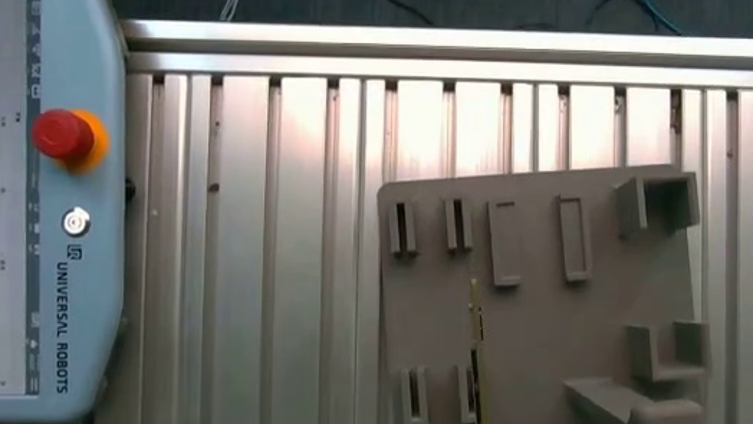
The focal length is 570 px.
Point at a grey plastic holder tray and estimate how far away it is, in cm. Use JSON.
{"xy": [576, 257], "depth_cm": 37.5}
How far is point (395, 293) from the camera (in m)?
0.380
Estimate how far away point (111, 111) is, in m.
0.344
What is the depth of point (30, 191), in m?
0.347
